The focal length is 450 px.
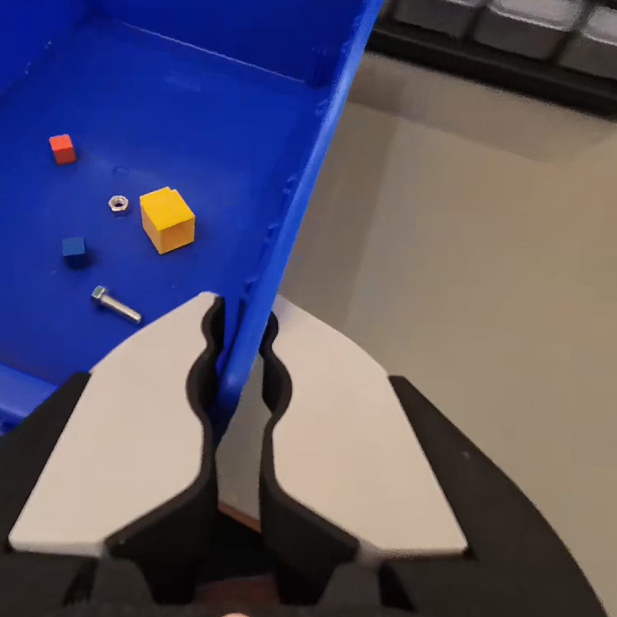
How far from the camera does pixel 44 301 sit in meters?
0.196

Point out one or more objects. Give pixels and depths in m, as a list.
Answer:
- bolt [115,304]: 0.196 m
- small blue cube [73,247]: 0.202 m
- yellow block [167,219]: 0.211 m
- metal nut [118,203]: 0.230 m
- red cube [62,149]: 0.229 m

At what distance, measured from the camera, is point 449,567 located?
0.204ft

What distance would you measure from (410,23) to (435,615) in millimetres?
398

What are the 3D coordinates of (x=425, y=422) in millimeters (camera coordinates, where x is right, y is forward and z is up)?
(21, 86, -22)

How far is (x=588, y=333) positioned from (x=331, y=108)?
0.197 m

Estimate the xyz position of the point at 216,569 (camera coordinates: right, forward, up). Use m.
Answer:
(-0.038, 0.173, -0.107)

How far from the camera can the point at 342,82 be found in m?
0.160

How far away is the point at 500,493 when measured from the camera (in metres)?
0.074

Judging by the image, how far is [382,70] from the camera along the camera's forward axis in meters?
0.366

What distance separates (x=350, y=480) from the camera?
0.238 ft

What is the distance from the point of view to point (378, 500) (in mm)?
70

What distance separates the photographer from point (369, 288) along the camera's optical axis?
257 millimetres
